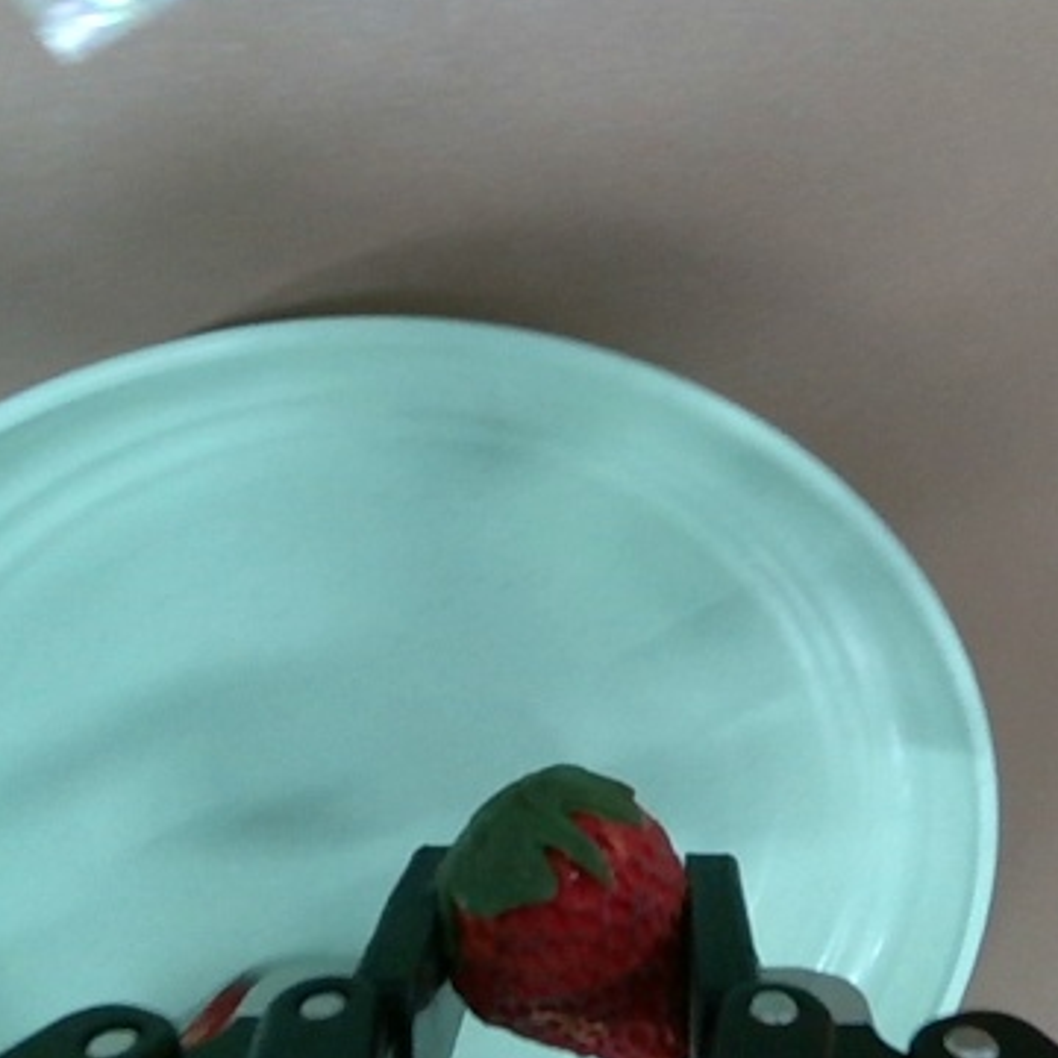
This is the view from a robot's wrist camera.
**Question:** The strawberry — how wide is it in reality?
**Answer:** 2.9 cm.

